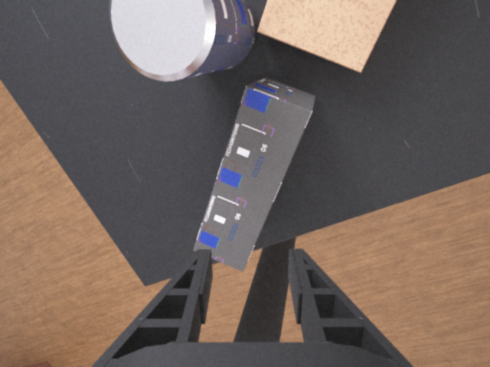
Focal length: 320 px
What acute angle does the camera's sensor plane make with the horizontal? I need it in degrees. Around 26 degrees.
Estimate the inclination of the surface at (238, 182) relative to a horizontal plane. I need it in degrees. Around 0 degrees.
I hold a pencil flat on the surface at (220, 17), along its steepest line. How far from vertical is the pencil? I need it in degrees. Around 0 degrees.
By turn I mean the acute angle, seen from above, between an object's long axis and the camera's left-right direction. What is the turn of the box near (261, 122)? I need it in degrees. Around 71 degrees.
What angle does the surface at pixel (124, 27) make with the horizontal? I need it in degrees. Around 0 degrees.
